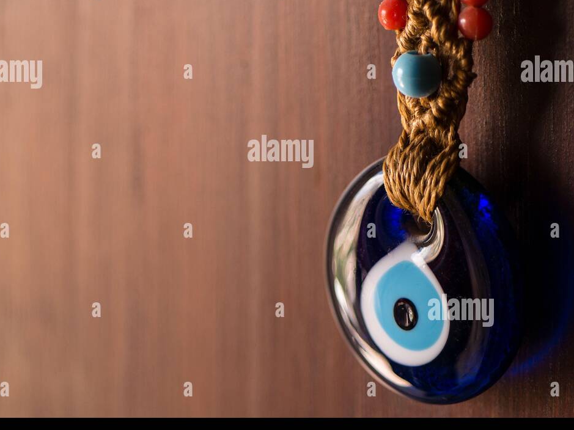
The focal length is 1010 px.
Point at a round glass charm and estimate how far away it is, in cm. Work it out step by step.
Position in the image: (426, 287)
Opposite edges: (364, 171), (478, 393)
Apparent size = sqrt((478 - 364)**2 + (393 - 171)**2) = 250 px
True size ~ 4.9 cm
Distance from the camera = focal length * true size / apparent size = 1010 * 4.9 / 250 = 19.8 cm
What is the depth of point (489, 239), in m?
0.196
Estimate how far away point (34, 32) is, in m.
0.248
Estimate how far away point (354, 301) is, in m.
0.207
